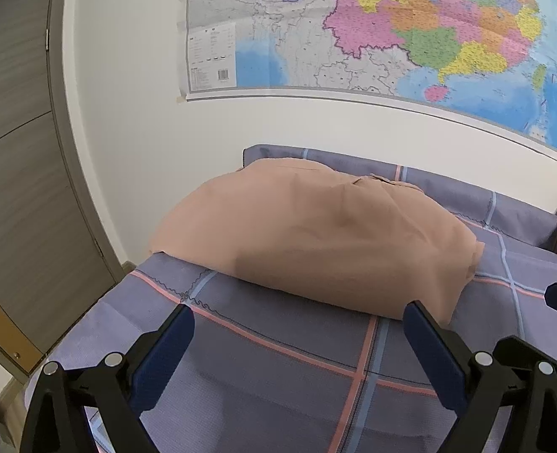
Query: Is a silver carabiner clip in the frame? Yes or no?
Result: no
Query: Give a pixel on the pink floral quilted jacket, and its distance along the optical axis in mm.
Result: no pink floral quilted jacket visible
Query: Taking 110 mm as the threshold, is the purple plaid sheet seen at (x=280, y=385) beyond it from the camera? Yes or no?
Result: yes
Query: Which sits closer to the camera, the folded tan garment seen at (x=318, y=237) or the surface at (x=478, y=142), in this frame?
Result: folded tan garment seen at (x=318, y=237)
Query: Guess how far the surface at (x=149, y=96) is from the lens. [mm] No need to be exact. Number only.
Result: 543
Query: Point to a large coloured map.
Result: (x=381, y=19)
